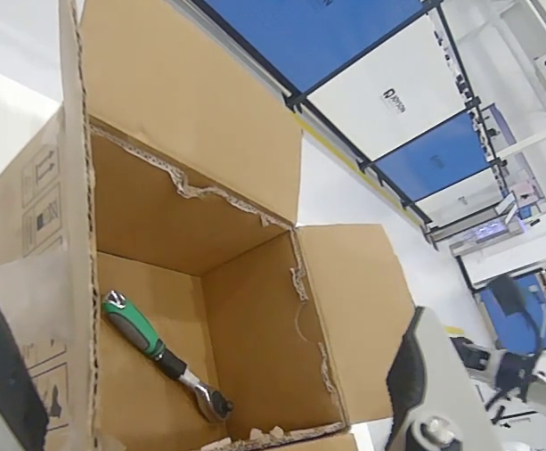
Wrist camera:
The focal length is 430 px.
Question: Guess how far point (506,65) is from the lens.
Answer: In this image, the depth of point (506,65) is roughly 658.5cm.

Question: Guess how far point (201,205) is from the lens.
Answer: In this image, the depth of point (201,205) is roughly 41.9cm.

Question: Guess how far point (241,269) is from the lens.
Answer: In this image, the depth of point (241,269) is roughly 54.3cm.

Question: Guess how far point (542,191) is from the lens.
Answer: In this image, the depth of point (542,191) is roughly 727.6cm.

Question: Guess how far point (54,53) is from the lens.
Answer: In this image, the depth of point (54,53) is roughly 151.8cm.

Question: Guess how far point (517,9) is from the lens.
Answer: In this image, the depth of point (517,9) is roughly 636.2cm.

